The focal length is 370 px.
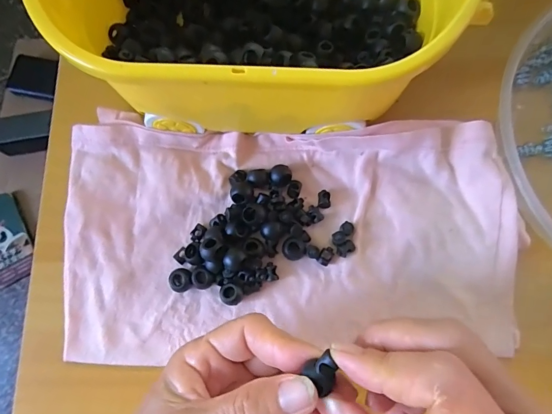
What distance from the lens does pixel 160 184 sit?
260 millimetres

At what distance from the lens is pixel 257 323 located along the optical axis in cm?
18.7

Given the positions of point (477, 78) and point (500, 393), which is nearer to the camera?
point (500, 393)

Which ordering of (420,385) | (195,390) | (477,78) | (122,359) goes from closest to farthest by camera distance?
(420,385) < (195,390) < (122,359) < (477,78)

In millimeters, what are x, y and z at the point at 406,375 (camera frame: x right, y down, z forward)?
(47, 61, 136)

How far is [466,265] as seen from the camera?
0.25 m

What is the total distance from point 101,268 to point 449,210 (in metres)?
0.24

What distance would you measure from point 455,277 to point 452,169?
74mm

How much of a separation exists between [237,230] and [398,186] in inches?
4.53

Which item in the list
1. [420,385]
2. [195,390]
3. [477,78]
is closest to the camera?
[420,385]

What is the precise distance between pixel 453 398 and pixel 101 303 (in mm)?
216

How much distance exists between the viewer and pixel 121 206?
26.1 centimetres

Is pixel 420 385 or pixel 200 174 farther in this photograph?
pixel 200 174

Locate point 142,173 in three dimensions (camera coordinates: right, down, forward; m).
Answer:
(-0.096, -0.024, 0.268)

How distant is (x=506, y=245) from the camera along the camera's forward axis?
24.2 cm

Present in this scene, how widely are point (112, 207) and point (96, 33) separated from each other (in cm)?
11.6

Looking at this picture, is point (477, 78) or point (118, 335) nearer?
point (118, 335)

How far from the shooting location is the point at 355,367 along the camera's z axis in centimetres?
14.8

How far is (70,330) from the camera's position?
248mm

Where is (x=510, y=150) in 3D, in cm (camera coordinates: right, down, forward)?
(15.0, -3.6, 23.8)

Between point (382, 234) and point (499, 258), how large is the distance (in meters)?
0.07

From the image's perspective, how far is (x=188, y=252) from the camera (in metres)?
0.25

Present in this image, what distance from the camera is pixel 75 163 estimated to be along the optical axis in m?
0.27
